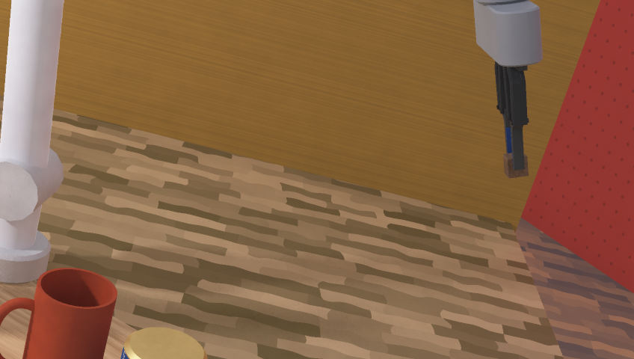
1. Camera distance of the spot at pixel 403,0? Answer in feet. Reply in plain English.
5.4 feet.
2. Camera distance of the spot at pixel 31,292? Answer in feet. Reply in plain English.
4.0 feet.
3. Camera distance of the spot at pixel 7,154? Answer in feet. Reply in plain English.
3.8 feet.
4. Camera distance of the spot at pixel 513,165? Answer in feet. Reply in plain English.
3.6 feet.
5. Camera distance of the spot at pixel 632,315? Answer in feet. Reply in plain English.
11.4 feet.
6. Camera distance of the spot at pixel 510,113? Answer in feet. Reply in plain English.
3.5 feet.
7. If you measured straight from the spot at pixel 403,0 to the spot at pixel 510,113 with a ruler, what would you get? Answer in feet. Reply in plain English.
Around 2.0 feet.
